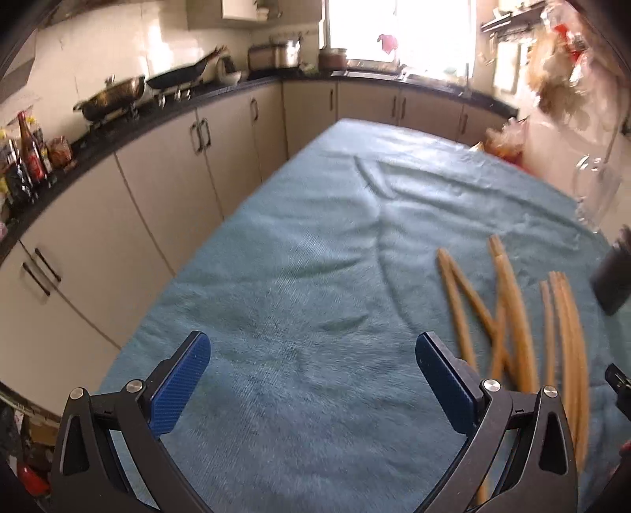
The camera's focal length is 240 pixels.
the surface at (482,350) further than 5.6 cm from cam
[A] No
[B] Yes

[B]

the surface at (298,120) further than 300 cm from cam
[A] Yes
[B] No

[B]

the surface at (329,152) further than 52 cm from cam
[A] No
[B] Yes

[A]

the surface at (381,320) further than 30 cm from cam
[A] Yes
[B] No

[B]

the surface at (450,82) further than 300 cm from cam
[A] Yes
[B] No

[B]

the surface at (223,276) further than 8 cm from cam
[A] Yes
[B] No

[A]

